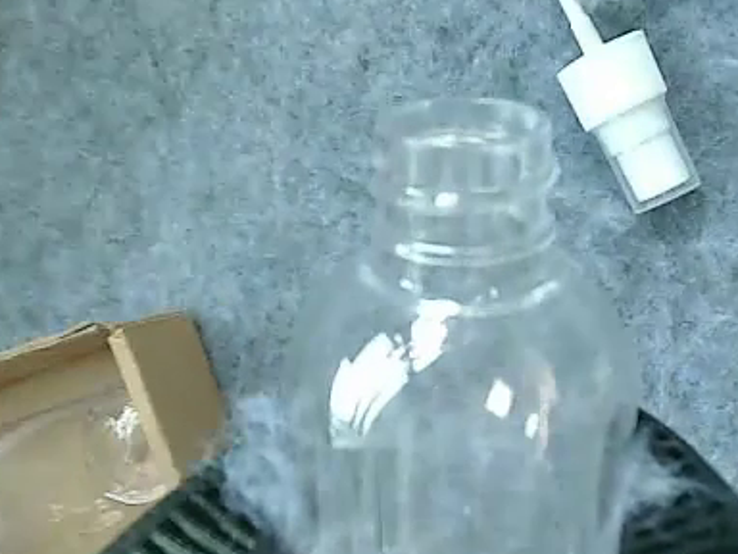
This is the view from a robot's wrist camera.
[INFO] closer to camera (point (x=650, y=100) vs point (x=241, y=297)): point (x=650, y=100)
[INFO] point (x=656, y=97) observed depth: 0.212 meters
[INFO] point (x=147, y=476) depth: 0.278 meters
[INFO] point (x=95, y=75) z-depth: 0.272 meters
